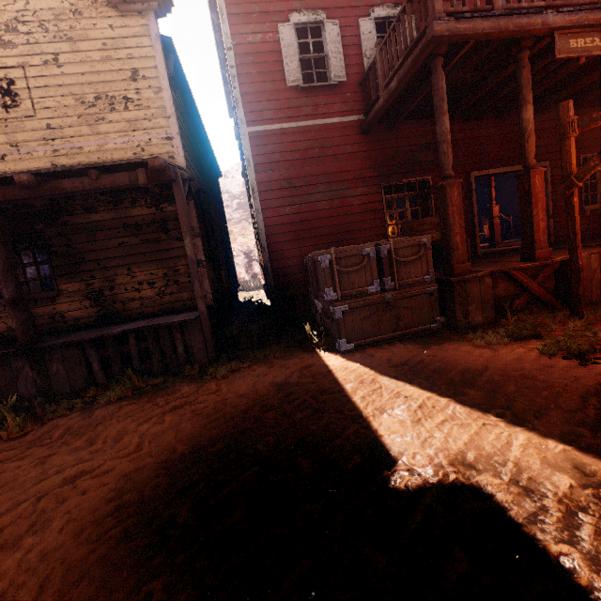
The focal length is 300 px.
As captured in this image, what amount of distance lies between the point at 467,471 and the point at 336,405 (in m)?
1.52

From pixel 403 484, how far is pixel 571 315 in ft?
15.5

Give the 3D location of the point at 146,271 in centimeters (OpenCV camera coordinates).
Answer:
(-368, -68, 717)

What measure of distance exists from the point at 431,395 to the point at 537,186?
473 cm

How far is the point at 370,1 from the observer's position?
7.36 metres

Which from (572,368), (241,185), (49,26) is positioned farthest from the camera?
(241,185)

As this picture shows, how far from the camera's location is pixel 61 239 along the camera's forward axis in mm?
6840

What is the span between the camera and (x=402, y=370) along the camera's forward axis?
414 cm

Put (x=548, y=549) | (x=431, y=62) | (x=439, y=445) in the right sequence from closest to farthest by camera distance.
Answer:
(x=548, y=549) < (x=439, y=445) < (x=431, y=62)

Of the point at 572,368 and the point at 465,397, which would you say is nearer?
the point at 465,397

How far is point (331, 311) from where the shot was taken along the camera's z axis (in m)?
5.27

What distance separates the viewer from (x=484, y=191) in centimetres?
2059

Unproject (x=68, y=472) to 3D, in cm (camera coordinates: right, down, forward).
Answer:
(-229, 170, 297)

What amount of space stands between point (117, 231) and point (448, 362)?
7.33 metres

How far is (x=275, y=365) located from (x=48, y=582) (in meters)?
3.55

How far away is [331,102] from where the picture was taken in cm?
746

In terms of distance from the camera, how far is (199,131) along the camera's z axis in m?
11.1

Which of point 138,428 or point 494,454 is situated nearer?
point 494,454

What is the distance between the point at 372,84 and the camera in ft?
22.8

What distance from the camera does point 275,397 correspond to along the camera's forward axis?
155 inches

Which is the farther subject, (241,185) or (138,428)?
(241,185)

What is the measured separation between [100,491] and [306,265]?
5.44 m

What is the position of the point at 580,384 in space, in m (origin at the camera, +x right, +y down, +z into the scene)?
(2.87, 0.86, 3.08)
